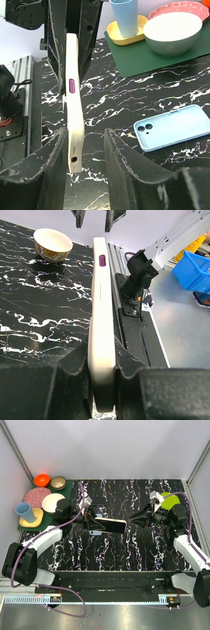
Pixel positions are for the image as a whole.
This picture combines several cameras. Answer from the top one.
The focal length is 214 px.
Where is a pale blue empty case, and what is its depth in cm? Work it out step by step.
Pixel: (174, 127)
Edge pixels: (137, 138), (208, 117)
Size in pixels = √((208 - 137)² + (138 - 117)²) = 74 px
True size ≈ 15.4 cm
Depth = focal length · true size / size in pixels = 214 · 15.4 / 74 = 44.5 cm
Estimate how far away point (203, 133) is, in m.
0.419
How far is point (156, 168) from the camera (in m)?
0.077
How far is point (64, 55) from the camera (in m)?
0.252
